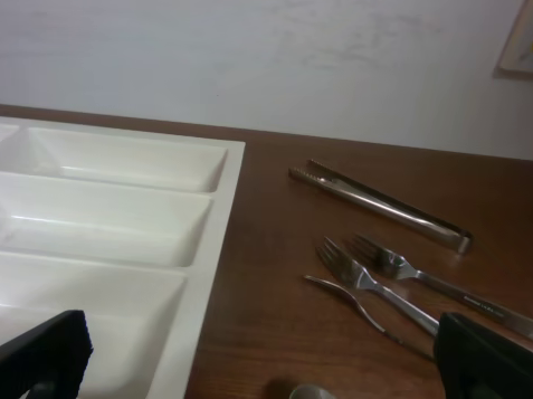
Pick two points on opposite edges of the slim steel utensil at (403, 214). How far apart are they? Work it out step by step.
Physical size ≈ 21.1 cm
Endpoints: (310, 172), (469, 244)
Apparent size = √((469 - 310)² + (244 - 172)²) = 175 px
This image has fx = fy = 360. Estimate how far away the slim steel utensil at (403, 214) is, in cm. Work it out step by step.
Depth = focal length × physical size / apparent size = 360 × 21.1 / 175 = 43.4 cm
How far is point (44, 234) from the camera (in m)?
0.343
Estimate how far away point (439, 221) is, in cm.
40.3
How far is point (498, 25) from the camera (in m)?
0.511
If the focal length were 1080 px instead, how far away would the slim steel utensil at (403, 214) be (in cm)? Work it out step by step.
Depth = focal length × physical size / apparent size = 1080 × 21.1 / 175 = 130.2 cm
